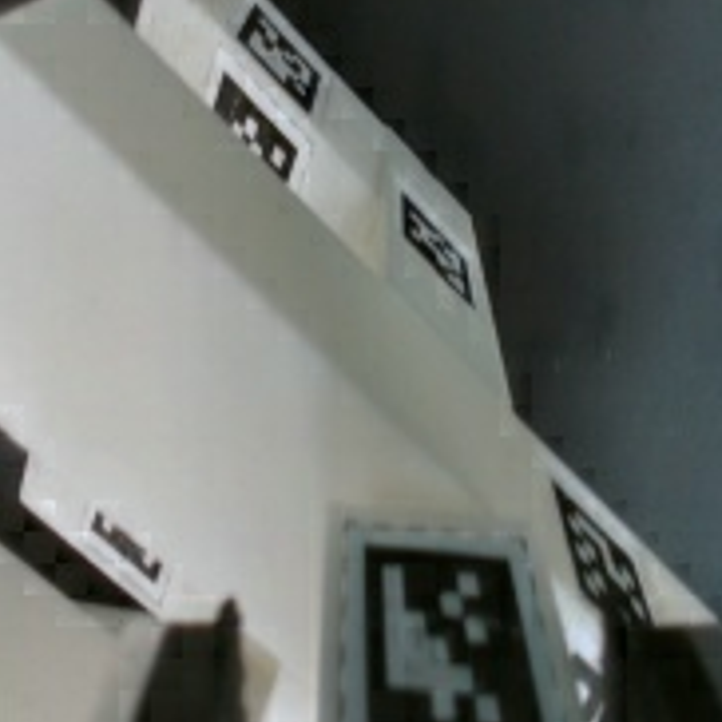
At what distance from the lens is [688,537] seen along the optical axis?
0.683 feet

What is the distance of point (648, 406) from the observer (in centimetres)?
19.7

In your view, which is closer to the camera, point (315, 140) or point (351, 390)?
point (351, 390)

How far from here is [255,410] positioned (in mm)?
90

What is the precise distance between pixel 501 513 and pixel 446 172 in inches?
3.75

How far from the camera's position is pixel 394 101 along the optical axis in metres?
0.177

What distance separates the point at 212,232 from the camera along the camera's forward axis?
0.087 m

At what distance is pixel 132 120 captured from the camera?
0.289ft

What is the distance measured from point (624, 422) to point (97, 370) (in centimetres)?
16.4

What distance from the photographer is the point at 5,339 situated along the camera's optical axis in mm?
88

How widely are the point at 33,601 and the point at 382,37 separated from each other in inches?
4.58

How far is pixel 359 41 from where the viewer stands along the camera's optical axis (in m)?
0.173

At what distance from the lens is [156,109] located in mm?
94

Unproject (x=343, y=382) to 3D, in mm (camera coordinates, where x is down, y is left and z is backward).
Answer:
(2, 3, -89)

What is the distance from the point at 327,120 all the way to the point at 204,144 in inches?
2.45

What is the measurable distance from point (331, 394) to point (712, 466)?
0.537 feet

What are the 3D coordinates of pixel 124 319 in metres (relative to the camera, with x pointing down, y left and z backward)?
(-0.003, 0.032, -0.087)

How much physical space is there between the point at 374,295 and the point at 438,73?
0.080m

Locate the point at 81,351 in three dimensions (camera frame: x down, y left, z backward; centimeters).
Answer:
(-0.1, 3.9, -8.8)

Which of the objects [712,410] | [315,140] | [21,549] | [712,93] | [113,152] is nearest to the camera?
[113,152]

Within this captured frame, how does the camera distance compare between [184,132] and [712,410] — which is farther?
[712,410]

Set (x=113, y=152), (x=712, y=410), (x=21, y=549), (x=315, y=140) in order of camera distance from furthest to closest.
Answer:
(x=21, y=549) → (x=712, y=410) → (x=315, y=140) → (x=113, y=152)

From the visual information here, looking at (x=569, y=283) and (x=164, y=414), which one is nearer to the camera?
(x=164, y=414)
